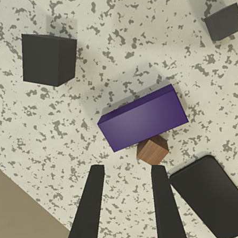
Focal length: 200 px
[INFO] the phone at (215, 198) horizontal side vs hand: right
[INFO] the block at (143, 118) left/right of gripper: right
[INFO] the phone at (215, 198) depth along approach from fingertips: 5 inches
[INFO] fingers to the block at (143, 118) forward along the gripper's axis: 5 inches
